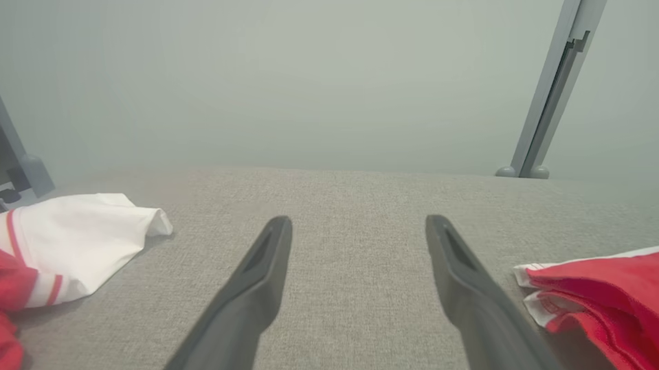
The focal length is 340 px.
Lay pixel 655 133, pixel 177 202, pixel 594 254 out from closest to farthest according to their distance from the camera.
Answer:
pixel 594 254
pixel 177 202
pixel 655 133

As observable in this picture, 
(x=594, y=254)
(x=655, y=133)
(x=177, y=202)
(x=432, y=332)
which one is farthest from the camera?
(x=655, y=133)

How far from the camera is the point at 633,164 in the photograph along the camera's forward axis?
64.2cm

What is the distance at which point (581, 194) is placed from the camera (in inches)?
13.38

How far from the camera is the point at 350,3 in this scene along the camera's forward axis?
0.541 metres

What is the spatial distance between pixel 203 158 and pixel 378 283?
54.6 centimetres

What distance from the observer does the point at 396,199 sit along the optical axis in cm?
32.8

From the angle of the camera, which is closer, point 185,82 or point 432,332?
point 432,332

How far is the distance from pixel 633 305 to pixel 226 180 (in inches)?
13.73

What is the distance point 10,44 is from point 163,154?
0.932ft

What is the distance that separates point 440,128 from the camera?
0.632 m

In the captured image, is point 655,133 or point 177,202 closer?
point 177,202

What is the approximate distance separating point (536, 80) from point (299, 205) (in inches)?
20.60

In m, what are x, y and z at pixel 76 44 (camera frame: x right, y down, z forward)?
(-0.409, -0.228, 0.588)

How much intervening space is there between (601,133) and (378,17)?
49.7cm

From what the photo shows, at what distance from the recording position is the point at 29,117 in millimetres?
653

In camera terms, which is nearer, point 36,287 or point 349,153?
point 36,287

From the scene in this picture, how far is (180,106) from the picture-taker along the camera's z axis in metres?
0.638

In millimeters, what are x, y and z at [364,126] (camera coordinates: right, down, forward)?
(68, -109, 639)

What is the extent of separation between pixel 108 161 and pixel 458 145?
68.4 cm

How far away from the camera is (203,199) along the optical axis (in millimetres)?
331

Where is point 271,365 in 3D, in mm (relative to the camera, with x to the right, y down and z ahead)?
(-31, 97, 180)

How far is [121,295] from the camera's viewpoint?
22.6cm
